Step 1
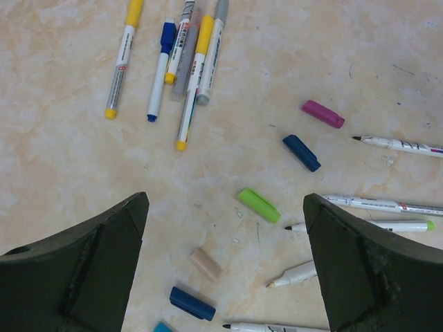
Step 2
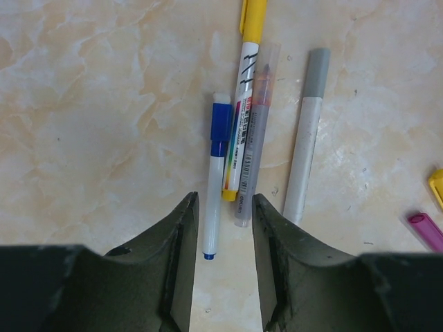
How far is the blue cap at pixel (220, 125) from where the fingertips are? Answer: about 1.9 inches
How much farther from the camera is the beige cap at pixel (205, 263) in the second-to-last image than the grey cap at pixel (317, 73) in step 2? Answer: 2.7 inches
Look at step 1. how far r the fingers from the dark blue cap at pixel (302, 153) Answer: about 5.1 inches
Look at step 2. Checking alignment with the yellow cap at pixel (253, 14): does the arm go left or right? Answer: right
